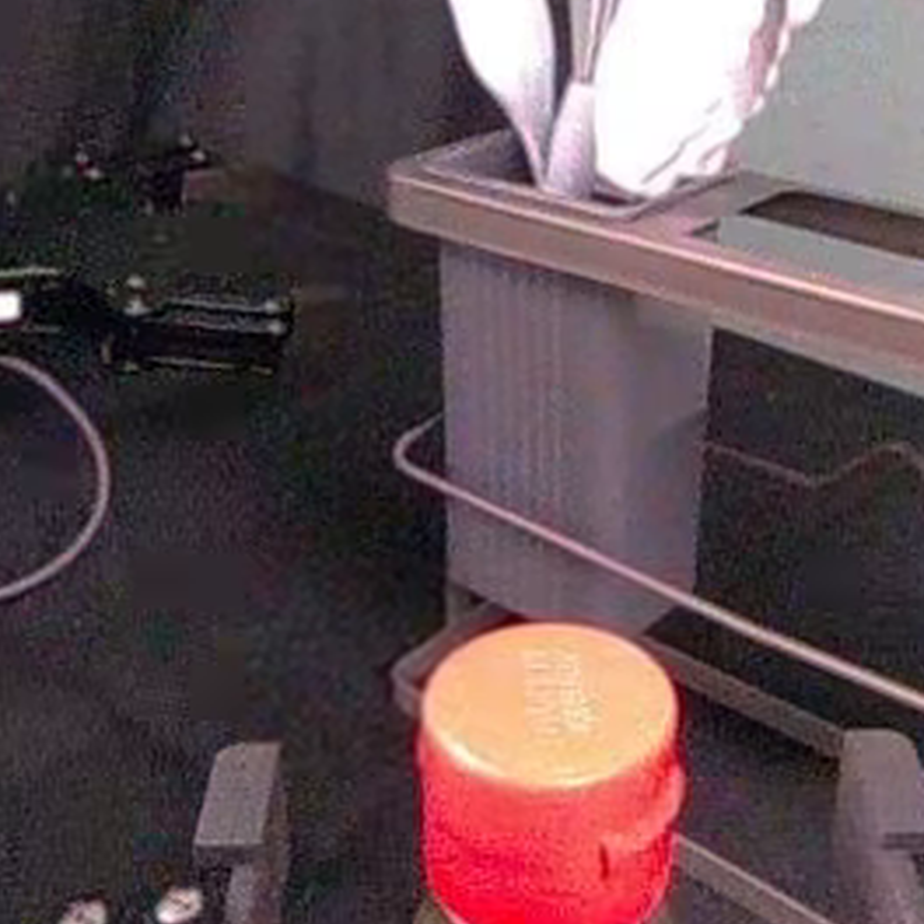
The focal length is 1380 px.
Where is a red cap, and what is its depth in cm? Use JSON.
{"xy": [551, 719], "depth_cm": 15.5}
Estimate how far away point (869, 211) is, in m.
0.314
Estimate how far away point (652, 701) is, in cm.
15.7
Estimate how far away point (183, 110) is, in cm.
94.8
